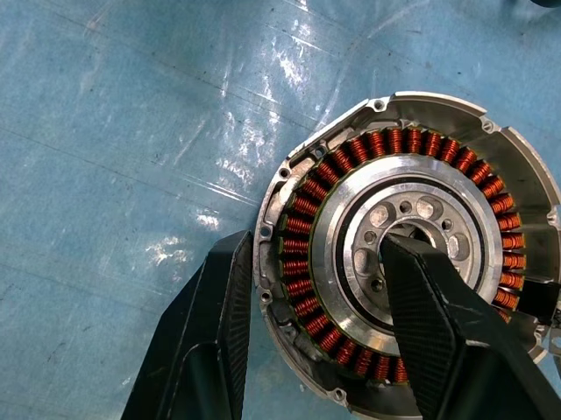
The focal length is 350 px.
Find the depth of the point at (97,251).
11.4 centimeters.
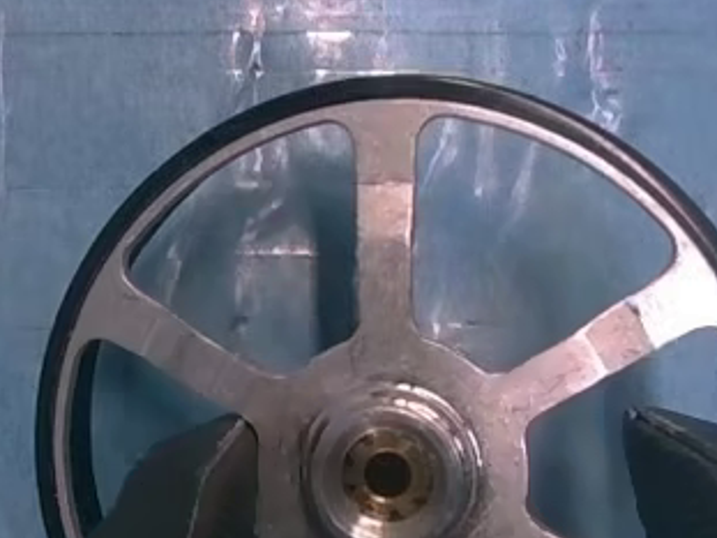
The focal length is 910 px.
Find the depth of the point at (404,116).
10.7 centimeters.
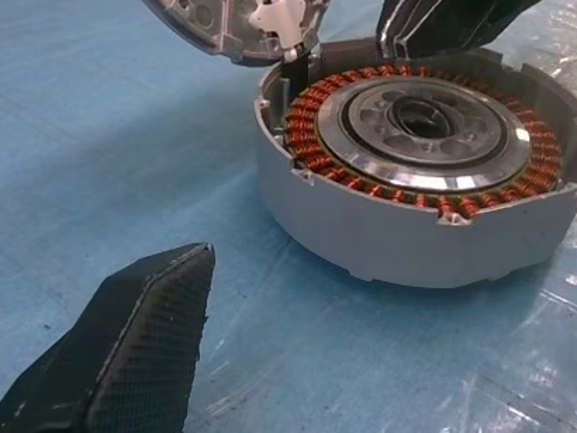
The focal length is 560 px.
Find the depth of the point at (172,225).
16.7 centimeters.
